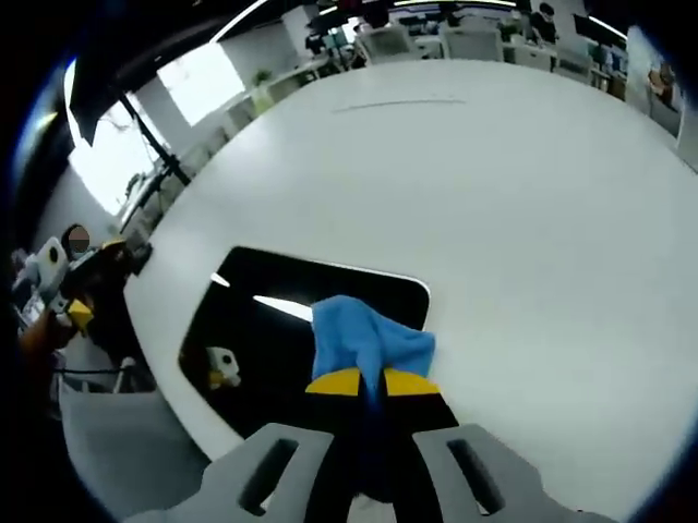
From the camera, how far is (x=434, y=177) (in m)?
0.21

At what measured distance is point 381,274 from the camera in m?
0.17

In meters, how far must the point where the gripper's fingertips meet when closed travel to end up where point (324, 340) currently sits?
0.03

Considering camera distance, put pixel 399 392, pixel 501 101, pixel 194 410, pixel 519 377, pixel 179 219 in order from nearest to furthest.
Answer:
1. pixel 399 392
2. pixel 519 377
3. pixel 194 410
4. pixel 501 101
5. pixel 179 219

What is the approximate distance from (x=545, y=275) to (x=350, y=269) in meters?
0.15

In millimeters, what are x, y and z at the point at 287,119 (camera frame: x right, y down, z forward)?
(-194, -398, 512)

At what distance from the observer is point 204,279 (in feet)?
0.79

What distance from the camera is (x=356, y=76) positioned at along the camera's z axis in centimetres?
64.3

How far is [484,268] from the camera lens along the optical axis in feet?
0.48

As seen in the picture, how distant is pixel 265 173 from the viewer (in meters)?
0.34

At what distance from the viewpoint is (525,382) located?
0.10m

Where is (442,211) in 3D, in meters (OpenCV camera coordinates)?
(0.072, -0.046, 0.186)

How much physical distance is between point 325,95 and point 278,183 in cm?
48.3

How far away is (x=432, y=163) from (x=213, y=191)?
1.389ft

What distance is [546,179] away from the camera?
0.562 ft

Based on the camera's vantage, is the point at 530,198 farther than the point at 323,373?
Yes

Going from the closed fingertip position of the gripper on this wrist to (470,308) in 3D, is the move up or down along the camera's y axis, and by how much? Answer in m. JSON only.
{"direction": "up", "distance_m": 0.027}

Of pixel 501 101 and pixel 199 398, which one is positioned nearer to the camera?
pixel 199 398

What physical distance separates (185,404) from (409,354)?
0.23m

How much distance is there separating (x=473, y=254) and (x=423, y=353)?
8.6cm

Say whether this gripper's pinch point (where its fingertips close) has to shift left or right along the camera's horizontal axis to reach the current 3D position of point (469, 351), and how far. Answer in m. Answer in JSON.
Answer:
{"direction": "right", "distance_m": 0.056}

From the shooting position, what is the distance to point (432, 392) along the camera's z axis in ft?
0.26

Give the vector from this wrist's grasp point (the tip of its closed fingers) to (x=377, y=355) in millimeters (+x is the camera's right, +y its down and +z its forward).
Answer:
(-2, -11, -21)

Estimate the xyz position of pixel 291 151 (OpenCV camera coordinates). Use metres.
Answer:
(-0.116, -0.197, 0.353)

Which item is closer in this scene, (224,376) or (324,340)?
(324,340)

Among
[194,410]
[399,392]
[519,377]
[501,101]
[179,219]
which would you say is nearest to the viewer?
[399,392]

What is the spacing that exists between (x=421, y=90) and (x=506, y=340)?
1.642ft
